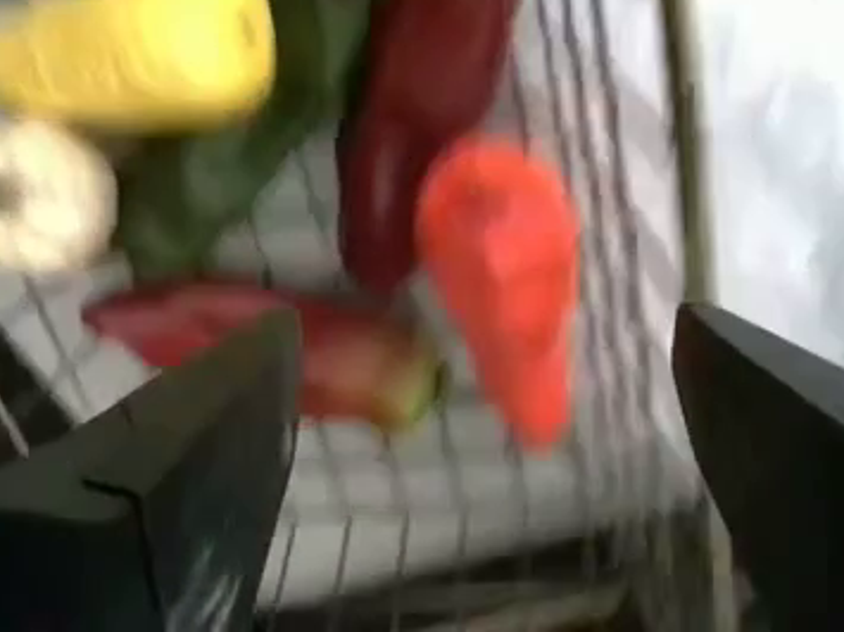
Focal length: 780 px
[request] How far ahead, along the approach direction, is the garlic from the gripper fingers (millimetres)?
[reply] 85
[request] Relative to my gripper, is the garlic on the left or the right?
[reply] left
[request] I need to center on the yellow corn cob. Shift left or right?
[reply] left
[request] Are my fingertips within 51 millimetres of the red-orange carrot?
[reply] Nope
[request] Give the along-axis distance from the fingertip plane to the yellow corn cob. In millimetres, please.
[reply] 73
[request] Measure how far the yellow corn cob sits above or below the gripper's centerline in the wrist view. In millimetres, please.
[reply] up: 32
